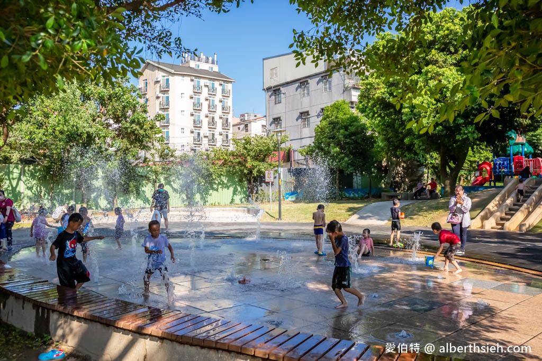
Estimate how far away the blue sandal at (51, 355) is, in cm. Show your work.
Edges: (38, 357), (65, 353)
Physical span ≈ 28.8 cm
Span in pixels = √((65 - 38)² + (357 - 353)²) = 27 px
Focal length ≈ 440 px
Depth = focal length · physical span / span in pixels = 440 · 28.8 / 27 = 469.3 cm
